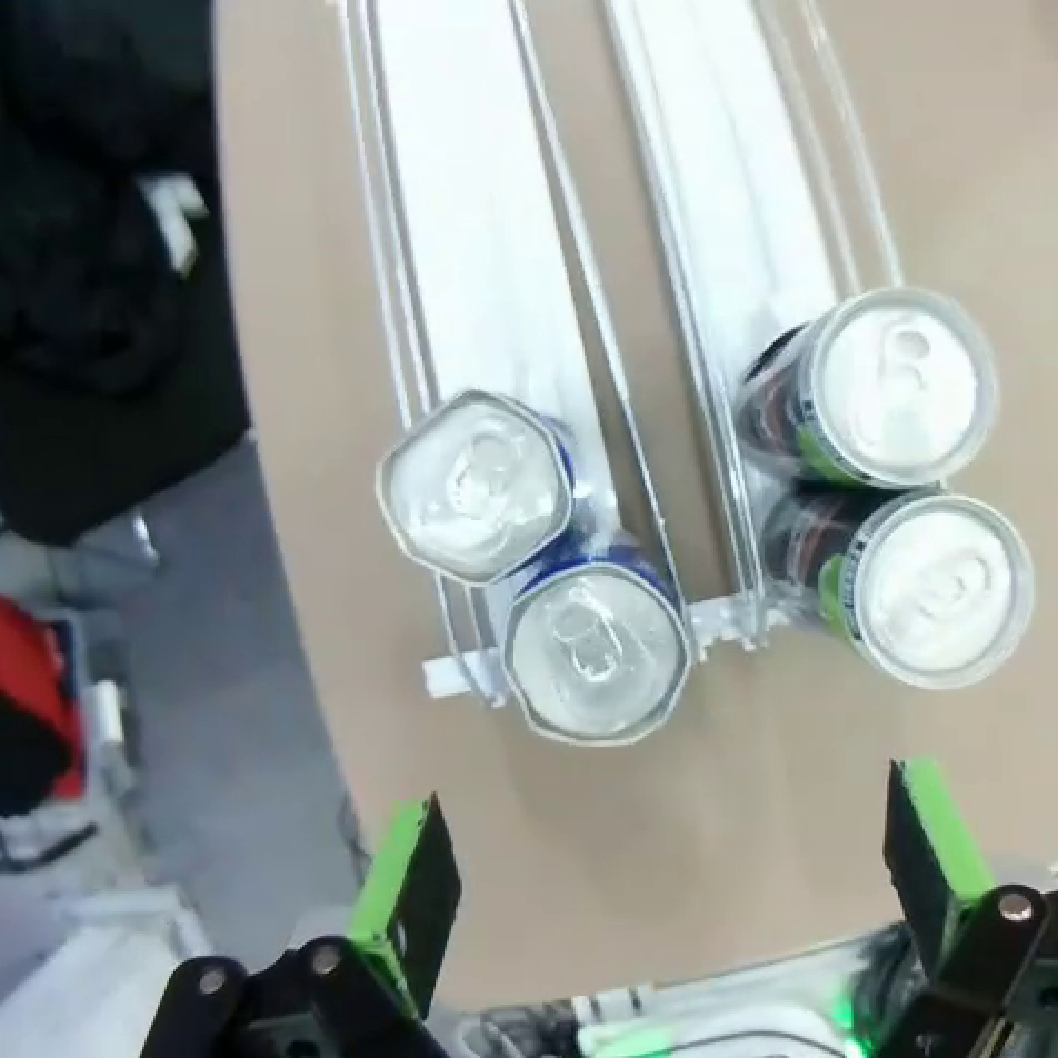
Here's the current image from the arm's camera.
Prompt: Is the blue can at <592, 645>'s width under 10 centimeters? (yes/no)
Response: yes

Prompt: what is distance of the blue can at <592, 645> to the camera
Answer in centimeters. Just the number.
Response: 21.3

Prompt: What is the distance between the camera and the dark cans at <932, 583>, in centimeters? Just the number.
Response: 21.2

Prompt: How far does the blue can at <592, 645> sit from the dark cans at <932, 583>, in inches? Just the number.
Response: 3.7

